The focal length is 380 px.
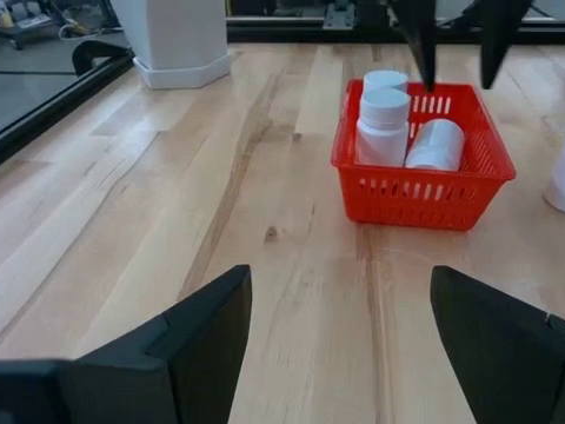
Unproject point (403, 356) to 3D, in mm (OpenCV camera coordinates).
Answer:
(64, 76, 197)

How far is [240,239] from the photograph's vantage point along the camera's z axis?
27.7 cm

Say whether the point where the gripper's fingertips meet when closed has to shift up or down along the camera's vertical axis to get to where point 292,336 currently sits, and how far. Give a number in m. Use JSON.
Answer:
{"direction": "down", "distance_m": 0.049}

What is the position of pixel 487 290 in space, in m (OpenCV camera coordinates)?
(0.047, 0.018, 0.083)

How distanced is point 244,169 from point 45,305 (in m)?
0.182

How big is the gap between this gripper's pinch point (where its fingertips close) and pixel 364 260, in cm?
14.8

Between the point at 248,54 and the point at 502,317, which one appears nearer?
the point at 502,317

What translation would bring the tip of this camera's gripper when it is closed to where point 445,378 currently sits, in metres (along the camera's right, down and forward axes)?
(0.065, 0.064, 0.077)

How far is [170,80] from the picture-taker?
1.654 ft

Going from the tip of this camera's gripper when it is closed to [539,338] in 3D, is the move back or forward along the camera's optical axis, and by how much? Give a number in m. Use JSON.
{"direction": "back", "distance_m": 0.047}

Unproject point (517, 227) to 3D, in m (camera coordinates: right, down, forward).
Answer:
(0.171, 0.011, 0.265)

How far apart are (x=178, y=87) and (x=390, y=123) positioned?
0.339m

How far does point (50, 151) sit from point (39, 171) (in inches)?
1.54

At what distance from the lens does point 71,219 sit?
0.308m

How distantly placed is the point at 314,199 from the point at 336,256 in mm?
64

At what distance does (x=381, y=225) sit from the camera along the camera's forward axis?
0.276 m

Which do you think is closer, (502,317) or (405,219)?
(502,317)

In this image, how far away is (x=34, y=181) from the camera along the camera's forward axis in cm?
35.5

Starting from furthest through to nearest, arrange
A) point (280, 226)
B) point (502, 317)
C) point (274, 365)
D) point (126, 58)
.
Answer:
1. point (126, 58)
2. point (280, 226)
3. point (274, 365)
4. point (502, 317)

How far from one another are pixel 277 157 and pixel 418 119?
0.445ft

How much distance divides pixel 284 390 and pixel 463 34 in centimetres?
62.1

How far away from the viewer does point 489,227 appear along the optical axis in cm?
26.7

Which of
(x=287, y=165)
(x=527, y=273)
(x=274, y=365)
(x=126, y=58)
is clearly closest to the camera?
(x=274, y=365)

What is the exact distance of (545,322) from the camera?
67 millimetres

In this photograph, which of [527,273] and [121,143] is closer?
[527,273]

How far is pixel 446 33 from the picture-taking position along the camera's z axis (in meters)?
0.594

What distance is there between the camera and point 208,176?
0.344 m
